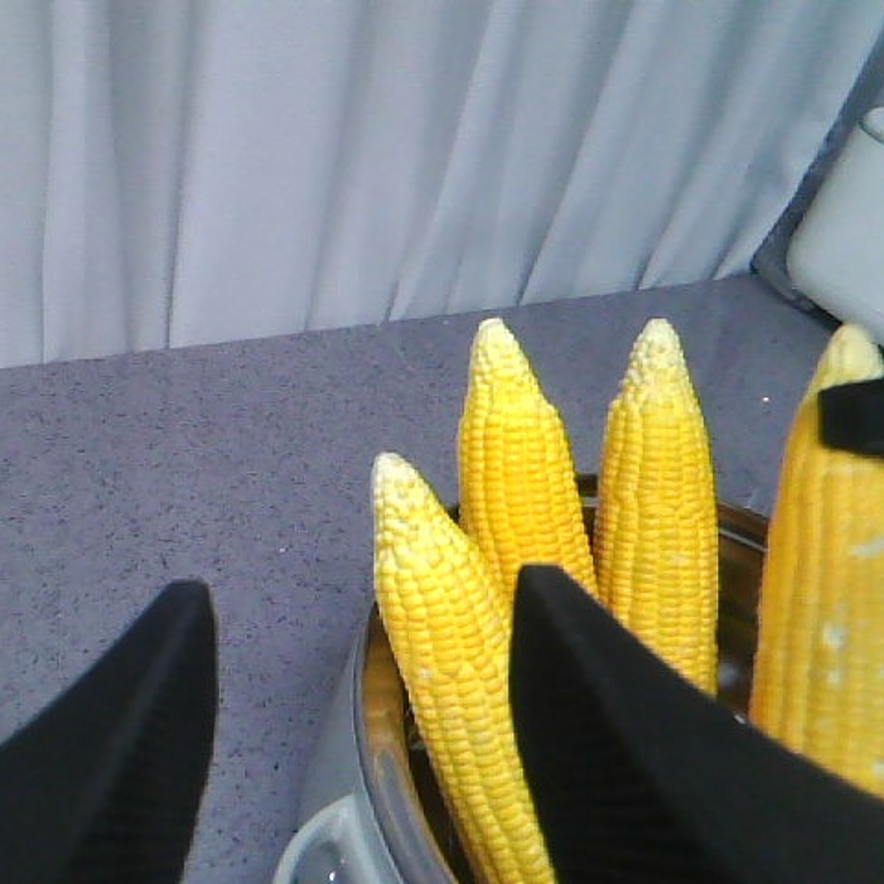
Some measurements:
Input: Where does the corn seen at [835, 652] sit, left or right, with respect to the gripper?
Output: right
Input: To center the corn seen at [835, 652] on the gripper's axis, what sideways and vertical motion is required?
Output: right by 4.3in, then down by 2.3in
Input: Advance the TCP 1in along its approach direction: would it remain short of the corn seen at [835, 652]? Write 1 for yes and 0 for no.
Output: 1
